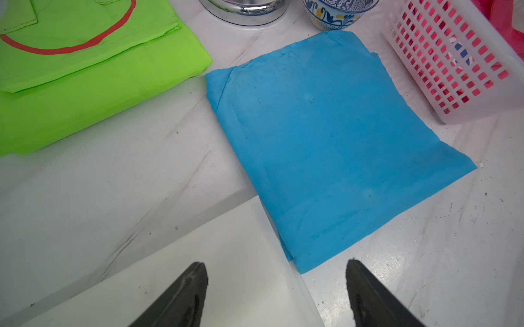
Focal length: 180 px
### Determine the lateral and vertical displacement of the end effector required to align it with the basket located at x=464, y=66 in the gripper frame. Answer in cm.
Go 22.2cm to the right and 8.7cm up.

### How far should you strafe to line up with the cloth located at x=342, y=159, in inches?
I'd say 3.3in to the right.

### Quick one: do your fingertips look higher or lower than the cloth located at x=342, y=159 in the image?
In the image, the fingertips appear lower than the cloth located at x=342, y=159.

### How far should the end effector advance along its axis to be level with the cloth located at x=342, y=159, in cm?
That'd be 12.1cm.

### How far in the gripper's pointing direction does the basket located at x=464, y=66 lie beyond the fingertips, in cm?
Approximately 16.9cm.

